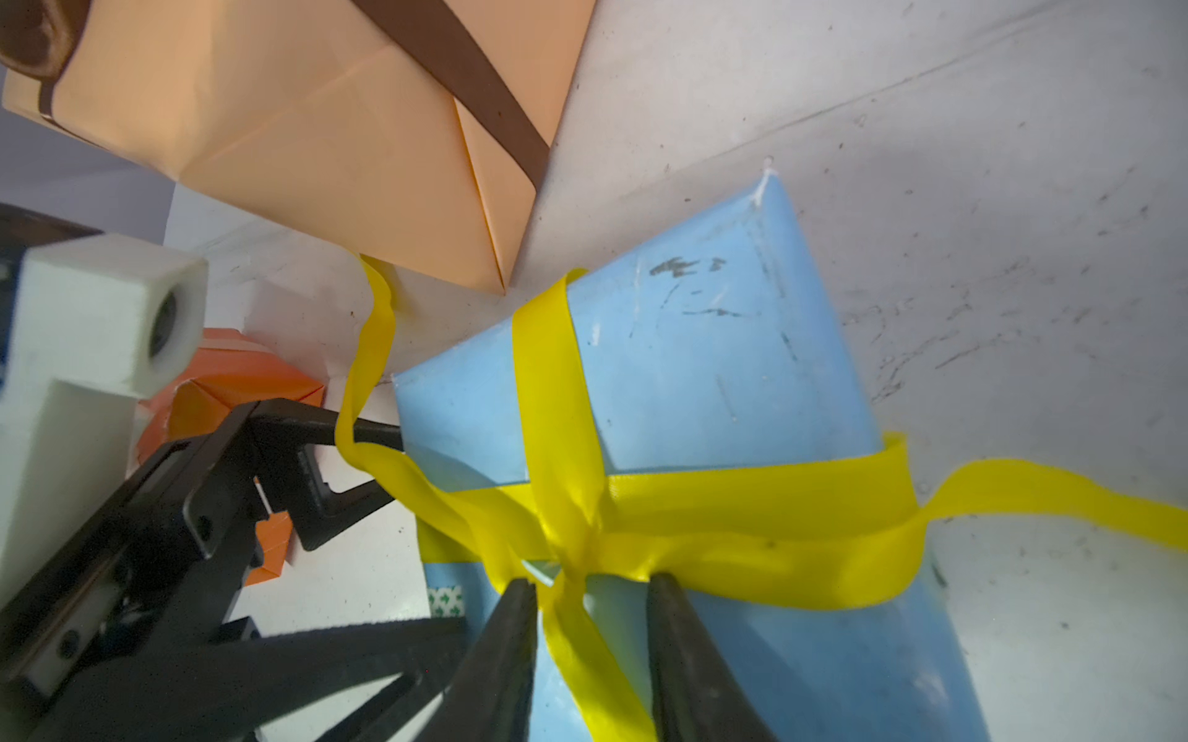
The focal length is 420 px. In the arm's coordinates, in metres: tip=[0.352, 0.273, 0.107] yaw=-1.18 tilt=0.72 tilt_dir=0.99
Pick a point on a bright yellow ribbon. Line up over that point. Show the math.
Bright yellow ribbon: at (552, 385)
Going straight down, the gripper lands at: (599, 590)
Error right in the picture ≈ -0.015 m
Error up in the picture ≈ 0.046 m
Picture right, in the arm's axes = (cos(yaw), sin(yaw)) = (cos(-1.18), sin(-1.18)) = (0.381, -0.925)
Picture up, in the arm's axes = (-sin(yaw), cos(yaw)) = (0.925, 0.381)
Move = error right × picture right + error up × picture up = -0.015 × (0.381, -0.925) + 0.046 × (0.925, 0.381) = (0.037, 0.031) m
Goal = tip + move = (0.352, 0.273) + (0.037, 0.031) = (0.389, 0.304) m
Distance to move = √(0.037² + 0.031²) = 0.048 m
Lined up before moving (within 0.02 m)? 0.048 ≥ 0.02, so no
